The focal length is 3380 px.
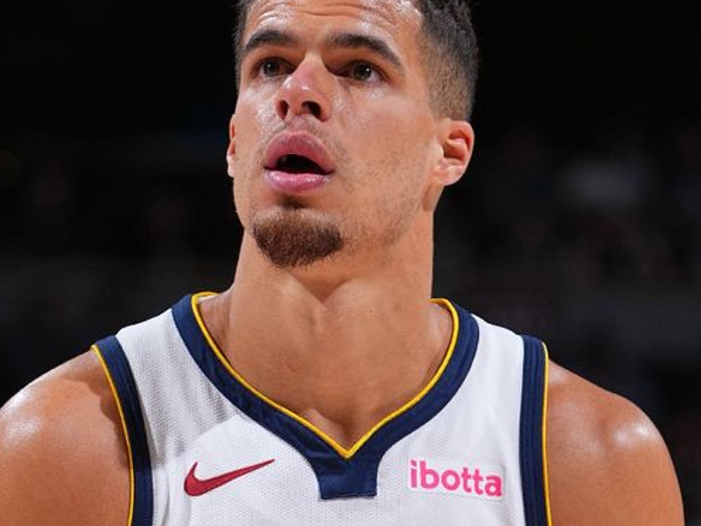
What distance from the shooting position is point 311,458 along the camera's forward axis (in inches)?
245

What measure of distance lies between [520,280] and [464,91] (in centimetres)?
1588

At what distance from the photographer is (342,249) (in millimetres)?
6184

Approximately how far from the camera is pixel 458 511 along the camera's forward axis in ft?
20.2

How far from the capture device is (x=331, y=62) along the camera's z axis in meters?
6.29

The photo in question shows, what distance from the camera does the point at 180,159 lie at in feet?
85.2

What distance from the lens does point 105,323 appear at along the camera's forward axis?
2119cm

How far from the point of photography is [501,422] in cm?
644

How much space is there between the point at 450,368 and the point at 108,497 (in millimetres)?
923

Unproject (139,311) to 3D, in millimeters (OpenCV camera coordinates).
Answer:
(-1412, 326, 22563)

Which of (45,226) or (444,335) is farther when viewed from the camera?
(45,226)

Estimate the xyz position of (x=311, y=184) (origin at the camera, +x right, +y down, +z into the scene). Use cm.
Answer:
(-7, -14, 606)

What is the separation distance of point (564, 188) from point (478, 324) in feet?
58.6

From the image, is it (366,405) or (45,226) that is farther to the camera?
(45,226)

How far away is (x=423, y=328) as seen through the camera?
21.8ft

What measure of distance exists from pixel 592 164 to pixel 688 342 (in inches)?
93.5

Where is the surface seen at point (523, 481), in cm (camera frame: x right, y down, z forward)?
(32, 41, 628)

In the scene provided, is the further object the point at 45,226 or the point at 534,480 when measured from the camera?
the point at 45,226

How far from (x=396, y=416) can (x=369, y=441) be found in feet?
0.47

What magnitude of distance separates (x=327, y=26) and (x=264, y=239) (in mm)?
463

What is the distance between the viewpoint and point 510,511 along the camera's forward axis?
621cm
